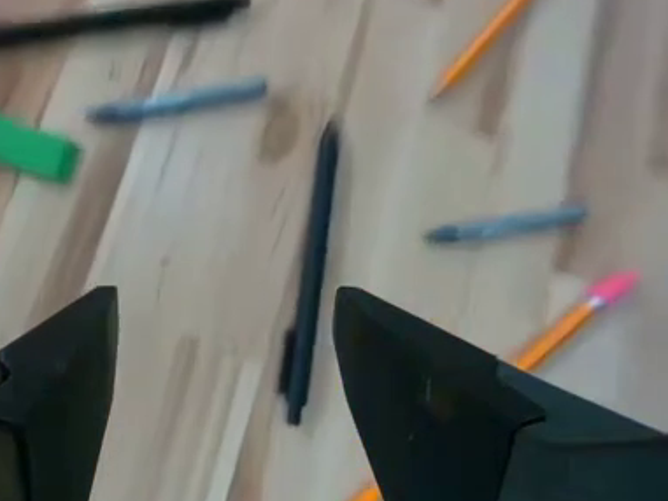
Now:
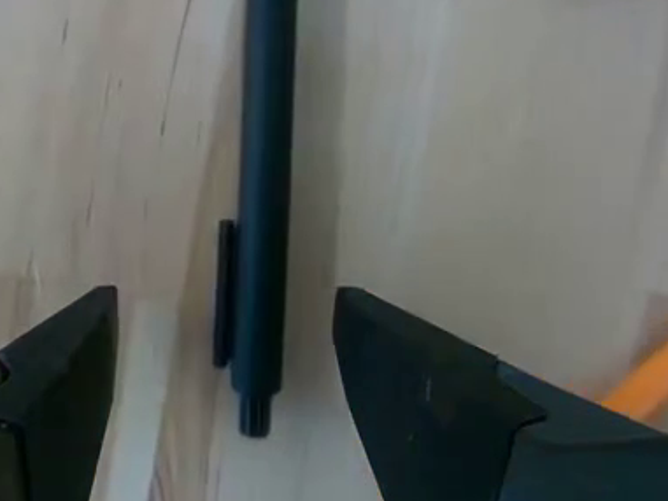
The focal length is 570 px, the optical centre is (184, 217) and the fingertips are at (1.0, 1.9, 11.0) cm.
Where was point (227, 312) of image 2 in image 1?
[287, 361]
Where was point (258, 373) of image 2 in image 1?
[299, 392]
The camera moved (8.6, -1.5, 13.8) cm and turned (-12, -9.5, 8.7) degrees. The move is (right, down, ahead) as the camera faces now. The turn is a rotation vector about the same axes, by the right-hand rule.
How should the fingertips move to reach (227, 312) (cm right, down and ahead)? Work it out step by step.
In image 1: (287, 361)
Lens distortion: small
Without the rotation = (287, 361) rotated by (12, 9.5, -8.7) degrees = (396, 218)
Disparity in x = 396 − 227 = 169 px
Pixels from centre = 396 − 184 = 212 px
Depth = (focal length × move right − pixels from centre × move ahead) / disparity = (570 × 8.6 − 212 × 13.8) / 169 = (4902 − 2925.6) / 169 = 1976.4 / 169 = 11.7 cm
Right of the camera = (x − centre x) × depth / focal length = (227 − 184) × 11.7 / 570 = 0.9 cm
Down from the camera = (y − centre y) × depth / focal length = (312 − 217) × 11.7 / 570 = 1.9 cm
From the fingertips = (right, down, depth) − fingertips = (0.9, 1.9, 11.7) − (1.0, 1.9, 11.0) = (-0.1, 0.0, 0.7) cm
Between the fingers? maybe
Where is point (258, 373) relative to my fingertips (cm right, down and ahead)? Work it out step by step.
In image 1: (299, 392)
Lens distortion: small
Without the rotation = (299, 392) rotated by (12, 9.5, -8.7) degrees = (412, 247)
Disparity in x = 412 − 258 = 154 px
Pixels from centre = 412 − 184 = 228 px
Depth = (focal length × move right − pixels from centre × move ahead) / disparity = (570 × 8.6 − 228 × 13.8) / 154 = (4902 − 3146.4) / 154 = 1755.6 / 154 = 11.4 cm
Right of the camera = (x − centre x) × depth / focal length = (258 − 184) × 11.4 / 570 = 1.5 cm
Down from the camera = (y − centre y) × depth / focal length = (373 − 217) × 11.4 / 570 = 3.1 cm
From the fingertips = (right, down, depth) − fingertips = (1.5, 3.1, 11.4) − (1.0, 1.9, 11.0) = (0.5, 1.2, 0.4) cm
Between the fingers? maybe
